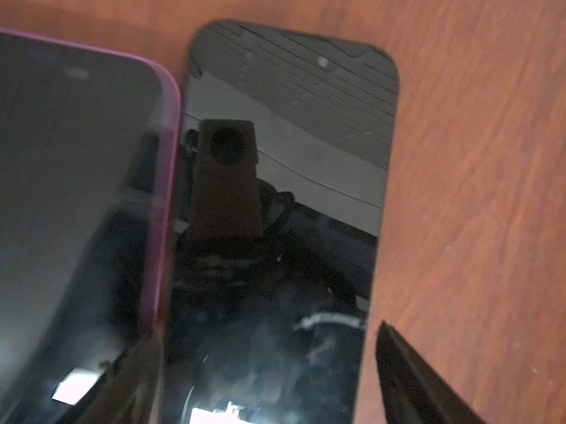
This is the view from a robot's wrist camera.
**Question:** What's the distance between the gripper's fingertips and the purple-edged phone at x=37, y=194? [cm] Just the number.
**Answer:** 8.8

